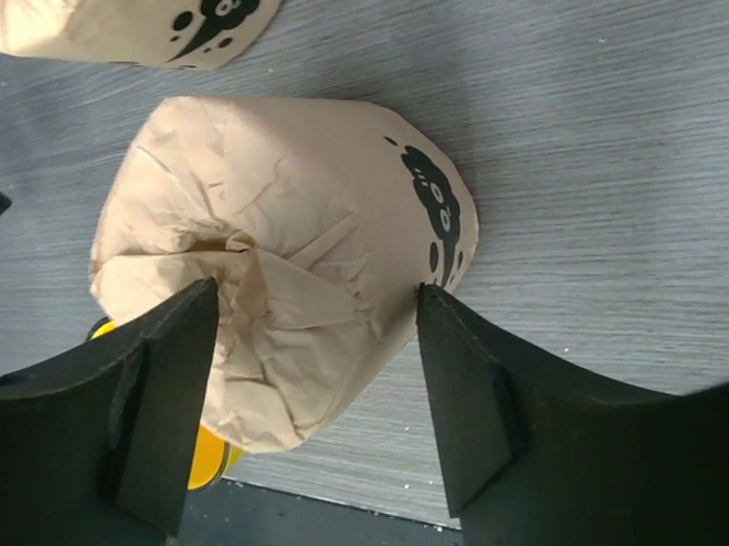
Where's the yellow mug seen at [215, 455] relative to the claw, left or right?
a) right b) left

b)

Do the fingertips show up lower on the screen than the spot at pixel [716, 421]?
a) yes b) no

b)

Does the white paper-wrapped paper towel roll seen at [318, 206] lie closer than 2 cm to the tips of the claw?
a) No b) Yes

a)

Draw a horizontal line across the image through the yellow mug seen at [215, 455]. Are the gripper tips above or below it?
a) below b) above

b)

